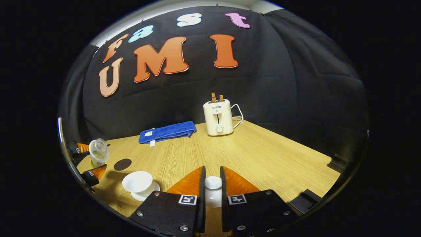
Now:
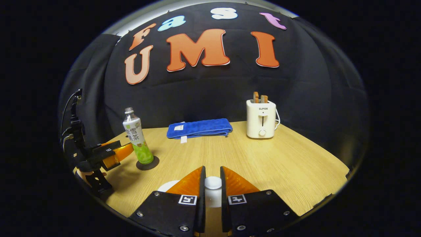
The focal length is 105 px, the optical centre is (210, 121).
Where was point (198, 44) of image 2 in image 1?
[160, 54]
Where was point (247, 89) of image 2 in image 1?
[207, 91]
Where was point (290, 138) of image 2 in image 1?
[251, 131]
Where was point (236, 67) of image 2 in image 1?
[195, 72]
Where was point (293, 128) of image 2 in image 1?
[260, 123]
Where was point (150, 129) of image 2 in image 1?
[125, 138]
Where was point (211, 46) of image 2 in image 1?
[172, 54]
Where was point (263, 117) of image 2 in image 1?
[217, 115]
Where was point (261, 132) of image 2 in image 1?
[219, 129]
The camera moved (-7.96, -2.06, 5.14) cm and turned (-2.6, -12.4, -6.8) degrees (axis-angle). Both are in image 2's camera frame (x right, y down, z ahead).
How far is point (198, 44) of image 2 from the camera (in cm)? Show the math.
Same point in image 1: (160, 54)
Lens distortion: too large to triangulate
Depth ≈ 48.4 cm
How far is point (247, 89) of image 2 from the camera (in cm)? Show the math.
Same point in image 1: (207, 91)
Lens distortion: too large to triangulate
Depth ≈ 60.4 cm
